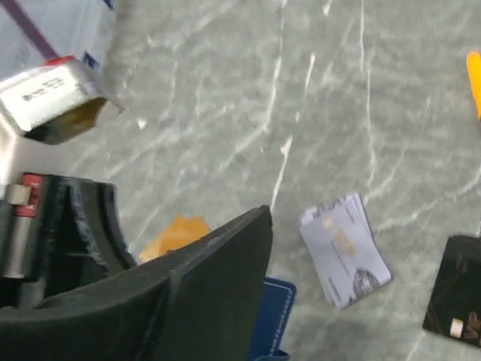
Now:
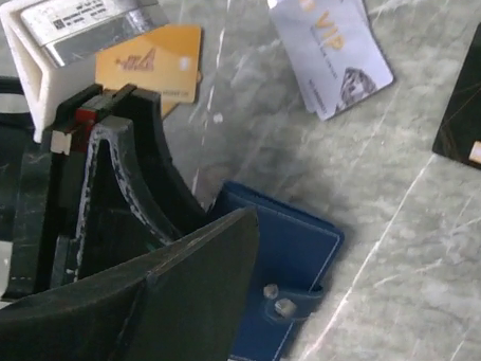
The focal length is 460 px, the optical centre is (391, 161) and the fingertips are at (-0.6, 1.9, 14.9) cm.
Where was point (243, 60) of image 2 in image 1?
[277, 264]
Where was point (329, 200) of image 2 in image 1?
out of view
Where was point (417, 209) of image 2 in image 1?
out of view
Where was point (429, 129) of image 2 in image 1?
[419, 312]
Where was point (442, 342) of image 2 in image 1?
out of view
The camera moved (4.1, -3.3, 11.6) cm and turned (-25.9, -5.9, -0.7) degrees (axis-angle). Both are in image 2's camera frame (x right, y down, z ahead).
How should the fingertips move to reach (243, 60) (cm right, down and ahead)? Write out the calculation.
Same point in image 1: (277, 264)
Lens distortion: small
With the camera's turn undone = (277, 264) rotated by (25.9, 5.9, 0.7) degrees = (327, 51)
Parallax in x = 327 - 243 = 84 px
Pixels from centre = 327 - 391 = -64 px
Depth = (focal length · move right - pixels from centre · move ahead) / parallax = (460 · 4.1 - (-64) · 11.6) / 84 = (1886 - (-742.4)) / 84 = 2628.4 / 84 = 31.3 cm
Right of the camera = (x - centre x) · depth / focal length = (243 - 391) · 31.3 / 460 = -10.1 cm
Down from the camera = (y - centre y) · depth / focal length = (60 - 161) · 31.3 / 460 = -6.9 cm
From the fingertips = (right, down, depth) - fingertips = (-10.1, -6.9, 31.3) - (-0.6, 1.9, 14.9) = (-9.5, -8.8, 16.4) cm
Is that point where the fingertips would close? no
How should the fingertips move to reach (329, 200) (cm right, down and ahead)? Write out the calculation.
Same point in image 1: out of view, so can't triangulate
Depth ≈ 29.8 cm
Right of the camera = (x - centre x) · depth / focal length = (329 - 391) · 29.8 / 460 = -4.0 cm
Down from the camera = (y - centre y) · depth / focal length = (200 - 161) · 29.8 / 460 = 2.5 cm
From the fingertips = (right, down, depth) - fingertips = (-4.0, 2.5, 29.8) - (-0.6, 1.9, 14.9) = (-3.4, 0.6, 14.9) cm
Is that point where the fingertips would close? no
